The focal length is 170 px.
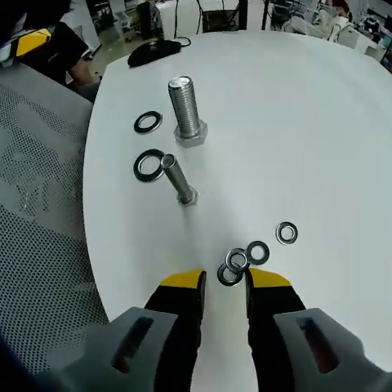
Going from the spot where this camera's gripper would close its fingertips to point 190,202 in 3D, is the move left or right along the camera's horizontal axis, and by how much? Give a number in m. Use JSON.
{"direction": "left", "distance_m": 0.032}

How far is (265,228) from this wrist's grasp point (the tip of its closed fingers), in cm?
3.9

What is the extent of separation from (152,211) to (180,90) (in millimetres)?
100

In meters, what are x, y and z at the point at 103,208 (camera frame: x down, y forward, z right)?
(0.013, 0.156, -0.094)

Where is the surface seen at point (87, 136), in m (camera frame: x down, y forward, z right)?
(-0.082, 0.200, -0.156)

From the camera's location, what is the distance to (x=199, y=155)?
15.9 centimetres

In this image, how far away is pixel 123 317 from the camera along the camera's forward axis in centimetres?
5.3

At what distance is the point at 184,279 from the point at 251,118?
16.6 cm

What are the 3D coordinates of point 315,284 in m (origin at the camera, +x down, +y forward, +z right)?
(0.076, 0.105, 0.097)

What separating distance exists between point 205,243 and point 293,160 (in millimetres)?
112

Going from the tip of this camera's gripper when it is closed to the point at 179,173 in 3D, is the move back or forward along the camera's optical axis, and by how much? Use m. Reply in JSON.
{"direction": "back", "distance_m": 0.026}

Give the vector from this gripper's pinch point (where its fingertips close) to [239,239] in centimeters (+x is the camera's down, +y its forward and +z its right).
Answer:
(-2.1, 0.3, 0.5)

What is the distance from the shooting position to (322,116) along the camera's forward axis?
159 mm

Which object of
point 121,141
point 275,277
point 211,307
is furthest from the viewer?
point 121,141

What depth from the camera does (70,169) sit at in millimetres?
190

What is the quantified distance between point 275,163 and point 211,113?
90mm

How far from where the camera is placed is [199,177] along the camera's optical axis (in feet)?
0.495

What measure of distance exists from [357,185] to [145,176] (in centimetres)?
22.1

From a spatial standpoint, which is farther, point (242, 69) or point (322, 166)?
point (242, 69)

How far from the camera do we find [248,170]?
147 mm

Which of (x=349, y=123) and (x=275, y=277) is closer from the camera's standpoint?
(x=275, y=277)

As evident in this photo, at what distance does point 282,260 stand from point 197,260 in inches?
2.65

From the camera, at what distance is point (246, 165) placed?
14.9 centimetres

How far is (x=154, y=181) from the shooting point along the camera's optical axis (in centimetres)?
15.6

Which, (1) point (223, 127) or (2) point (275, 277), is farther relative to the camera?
(1) point (223, 127)

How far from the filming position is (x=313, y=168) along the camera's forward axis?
5.45 inches

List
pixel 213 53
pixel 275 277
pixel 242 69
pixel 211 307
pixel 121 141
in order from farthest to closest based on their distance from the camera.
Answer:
pixel 213 53 > pixel 242 69 > pixel 121 141 > pixel 211 307 > pixel 275 277
